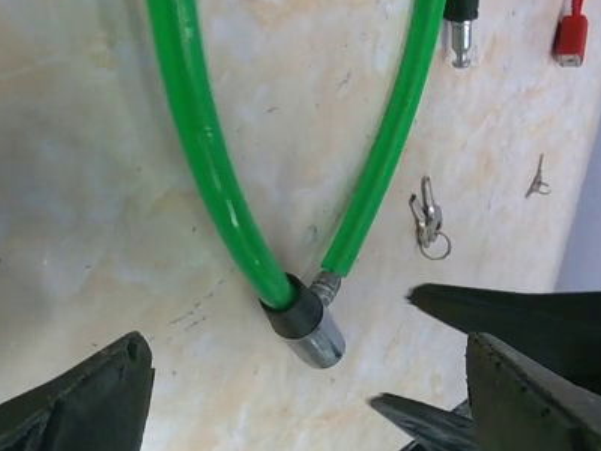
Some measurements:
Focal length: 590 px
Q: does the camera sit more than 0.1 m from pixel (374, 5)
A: yes
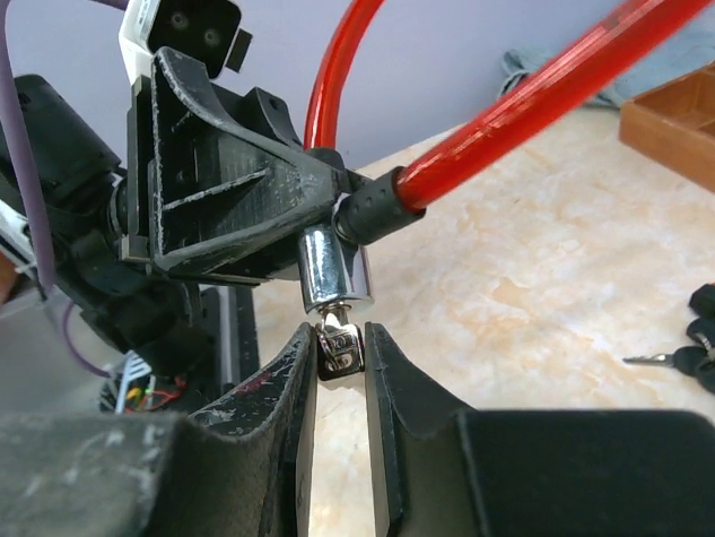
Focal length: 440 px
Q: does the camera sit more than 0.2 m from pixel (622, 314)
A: yes
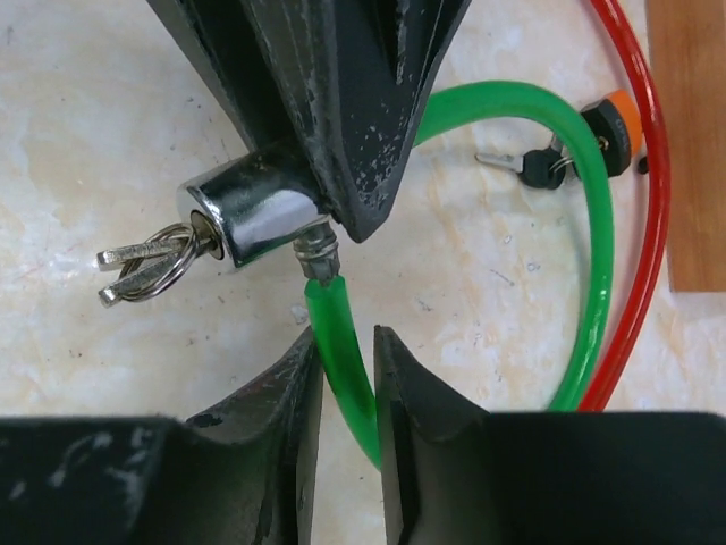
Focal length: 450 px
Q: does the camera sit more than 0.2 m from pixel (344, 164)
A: no
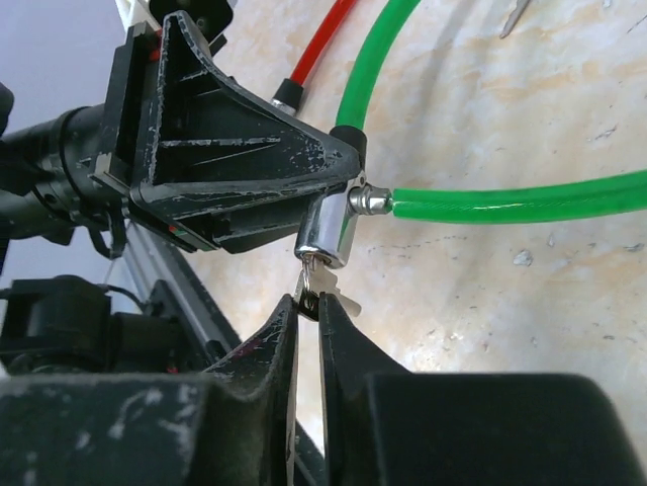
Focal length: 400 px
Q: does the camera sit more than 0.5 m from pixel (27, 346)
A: no
